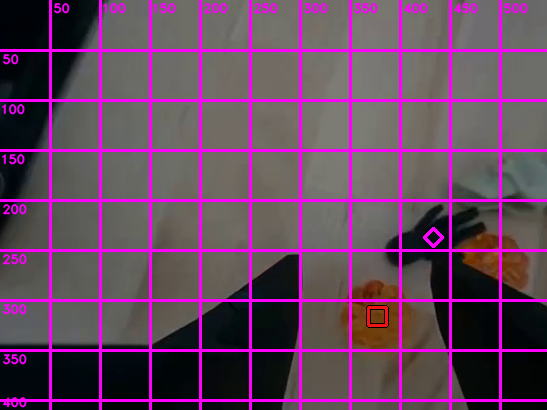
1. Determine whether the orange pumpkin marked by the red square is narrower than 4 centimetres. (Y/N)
Y
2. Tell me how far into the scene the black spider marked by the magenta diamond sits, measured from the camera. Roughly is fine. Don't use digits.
Thirteen centimetres
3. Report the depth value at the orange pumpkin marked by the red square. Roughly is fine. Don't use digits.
Twelve centimetres
